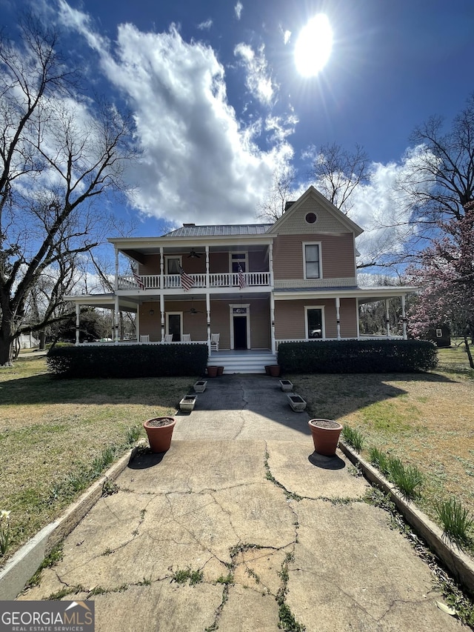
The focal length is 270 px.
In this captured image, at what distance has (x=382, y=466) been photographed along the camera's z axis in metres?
4.07

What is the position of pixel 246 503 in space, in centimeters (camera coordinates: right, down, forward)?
(13, 244, 348)

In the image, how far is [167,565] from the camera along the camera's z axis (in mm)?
2547

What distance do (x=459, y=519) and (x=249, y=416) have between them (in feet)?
15.6

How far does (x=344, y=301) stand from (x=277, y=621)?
1517 centimetres

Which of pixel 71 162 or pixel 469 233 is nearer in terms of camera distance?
pixel 469 233

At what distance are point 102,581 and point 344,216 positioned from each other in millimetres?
17128

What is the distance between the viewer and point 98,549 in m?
2.78

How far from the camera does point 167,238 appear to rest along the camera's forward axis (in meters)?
13.7

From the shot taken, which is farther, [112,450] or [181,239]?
[181,239]

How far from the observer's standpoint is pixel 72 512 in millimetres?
3133

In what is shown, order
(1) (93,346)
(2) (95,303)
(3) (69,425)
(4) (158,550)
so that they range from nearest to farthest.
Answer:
(4) (158,550)
(3) (69,425)
(1) (93,346)
(2) (95,303)

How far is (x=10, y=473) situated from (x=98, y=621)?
301 centimetres

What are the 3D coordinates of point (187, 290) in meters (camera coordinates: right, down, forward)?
(-2.57, -1.33, 13.73)

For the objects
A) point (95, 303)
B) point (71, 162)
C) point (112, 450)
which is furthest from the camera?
point (71, 162)

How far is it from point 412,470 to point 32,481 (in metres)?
5.51

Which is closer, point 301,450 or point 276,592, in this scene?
point 276,592

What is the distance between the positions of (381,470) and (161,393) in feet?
22.4

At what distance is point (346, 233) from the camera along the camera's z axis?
51.5ft

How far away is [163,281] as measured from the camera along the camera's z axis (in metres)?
14.1

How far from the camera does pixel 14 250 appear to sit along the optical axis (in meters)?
17.5

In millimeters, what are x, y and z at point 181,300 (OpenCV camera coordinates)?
(-3383, -954, 16406)

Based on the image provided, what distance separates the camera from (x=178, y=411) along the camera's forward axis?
24.3 ft
